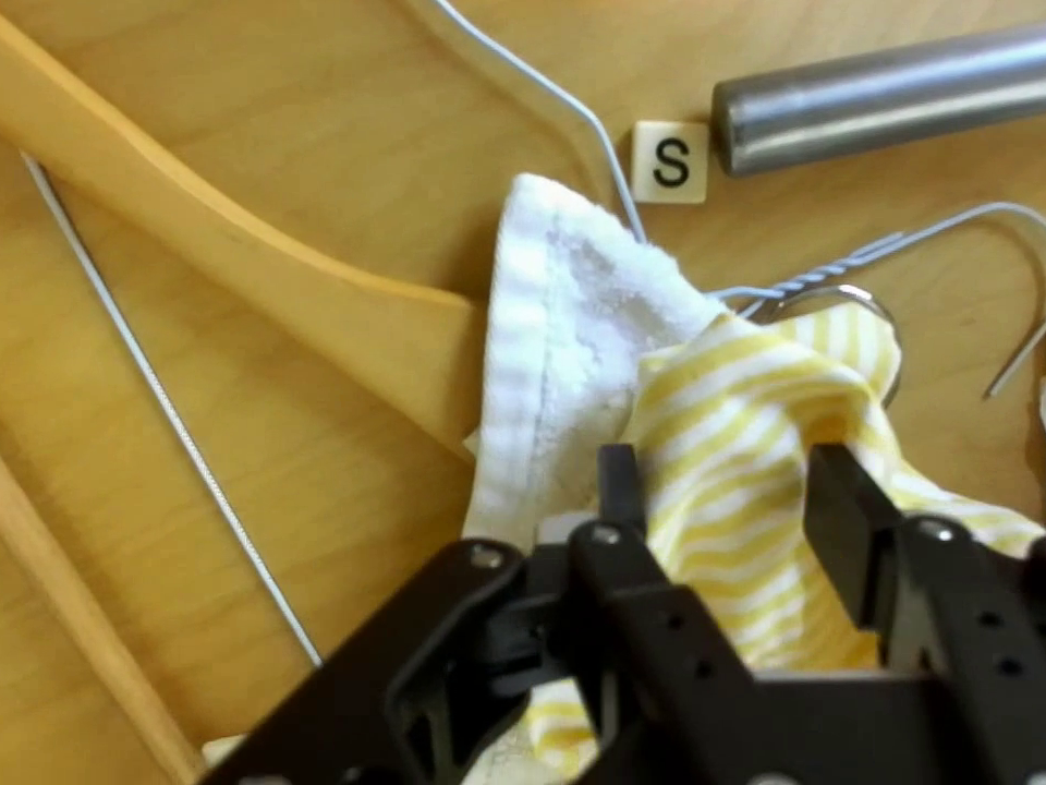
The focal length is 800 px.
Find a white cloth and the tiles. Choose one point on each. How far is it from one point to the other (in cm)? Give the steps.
White cloth: pixel (580, 294), depth: about 19.3 cm
Tiles: pixel (669, 161), depth: about 19.6 cm
Difference across the image: about 4.0 cm
Depth difference = 19.6 - 19.3 = 0.3 cm
Total distance = sqrt(difference across the image^2 + depth difference^2) = sqrt(4.0^2 + 0.3^2) = 4.0 cm
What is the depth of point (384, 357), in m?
0.195
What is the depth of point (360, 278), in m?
0.192
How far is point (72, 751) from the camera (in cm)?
21.5
